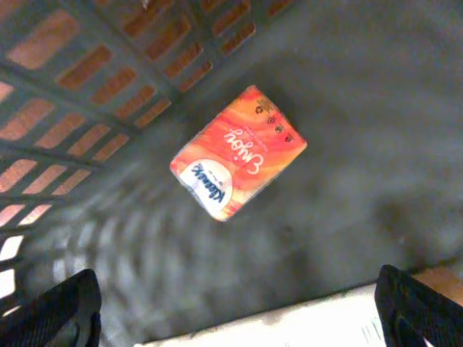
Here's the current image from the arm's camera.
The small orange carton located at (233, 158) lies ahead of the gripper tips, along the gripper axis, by 10.4 centimeters.
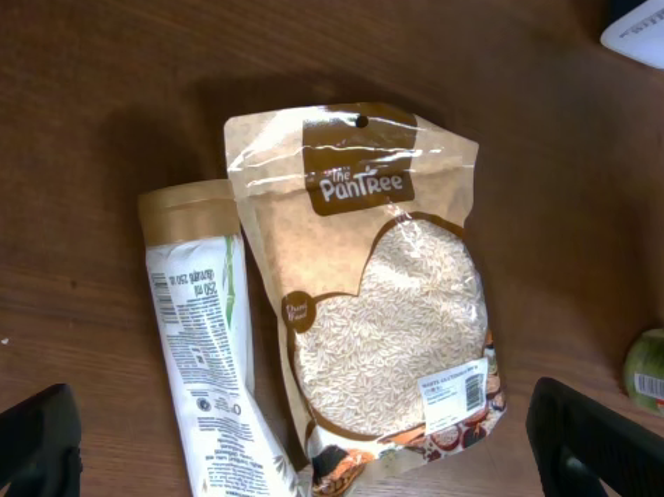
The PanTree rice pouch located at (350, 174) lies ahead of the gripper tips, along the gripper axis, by 19.4 centimeters.
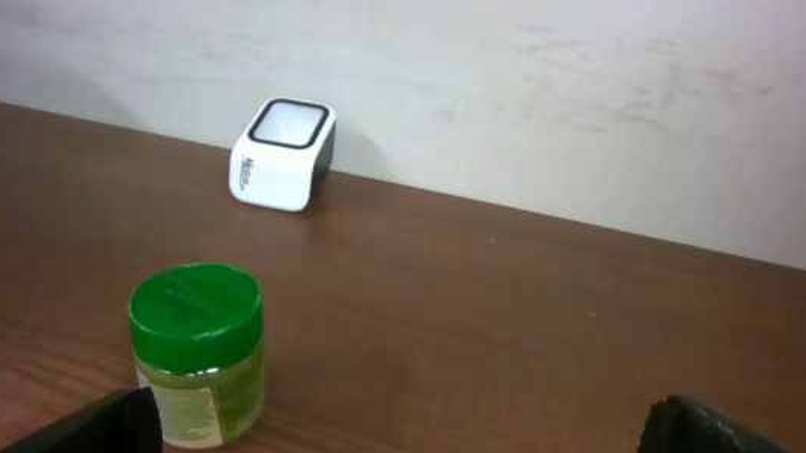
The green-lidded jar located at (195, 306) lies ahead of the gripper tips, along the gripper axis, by 14.5 centimeters.
